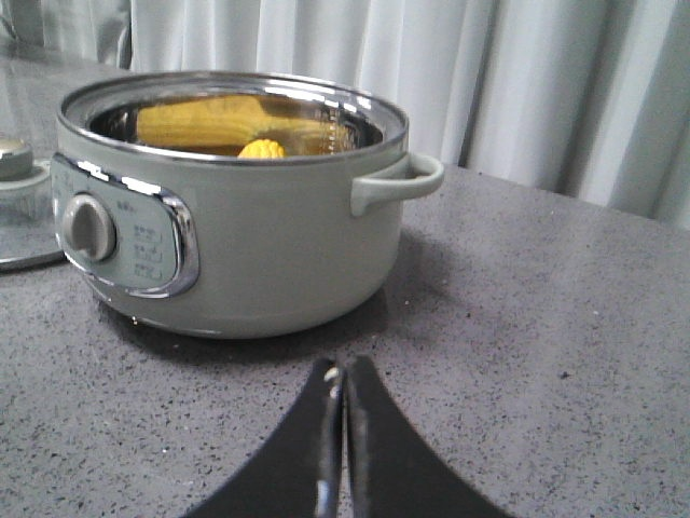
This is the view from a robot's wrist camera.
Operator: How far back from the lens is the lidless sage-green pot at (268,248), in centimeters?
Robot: 29.7
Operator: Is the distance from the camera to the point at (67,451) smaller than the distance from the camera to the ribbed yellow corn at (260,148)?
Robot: yes
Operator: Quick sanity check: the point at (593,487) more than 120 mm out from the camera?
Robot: yes
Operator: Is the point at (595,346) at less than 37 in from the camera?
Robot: yes
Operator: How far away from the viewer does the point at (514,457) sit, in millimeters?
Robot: 291
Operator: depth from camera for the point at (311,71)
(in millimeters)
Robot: 833
